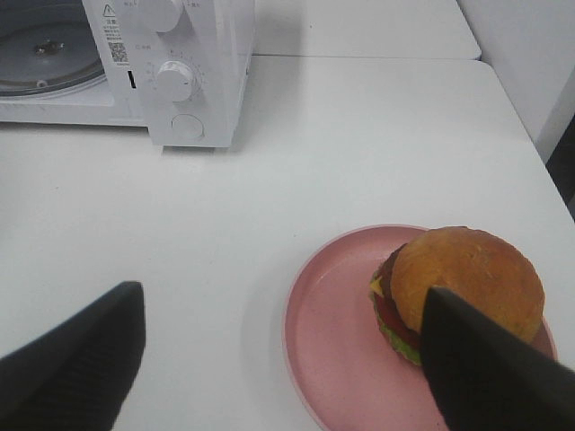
Q1. Suppose two grippers wait at opposite side edges of the image. Which one, left or right, has the shorter reach to the microwave located at [160, 66]?
A) right
B) left
A1. B

Q2. If the round button located at [186, 126] were nudged slightly to the left in the image, would the gap between it and the burger in the photo shrink?
A) yes
B) no
A2. B

Q3. In the image, which direction should the round button located at [186, 126] be nudged to increase its distance from the burger, left or right?
A) left
B) right
A3. A

